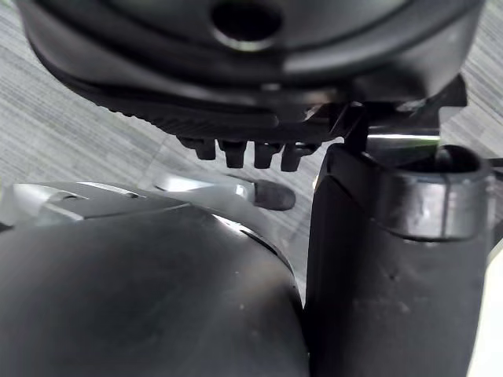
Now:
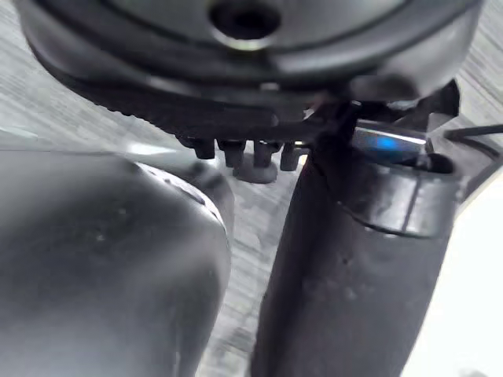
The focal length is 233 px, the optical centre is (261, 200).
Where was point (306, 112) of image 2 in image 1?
on the gripper
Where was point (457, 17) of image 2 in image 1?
on the gripper
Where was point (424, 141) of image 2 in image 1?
moved
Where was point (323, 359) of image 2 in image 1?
out of view
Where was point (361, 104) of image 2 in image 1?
on the gripper
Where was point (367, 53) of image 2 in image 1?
on the gripper
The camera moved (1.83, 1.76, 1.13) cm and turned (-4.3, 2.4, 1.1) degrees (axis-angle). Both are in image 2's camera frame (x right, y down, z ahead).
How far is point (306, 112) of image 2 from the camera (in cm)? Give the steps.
Match in image 1: it moves with the camera, so can't triangulate
Estimated depth ~ 5.3 cm
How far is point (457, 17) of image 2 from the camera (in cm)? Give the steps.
Match in image 1: it moves with the camera, so can't triangulate
Estimated depth ~ 3.6 cm
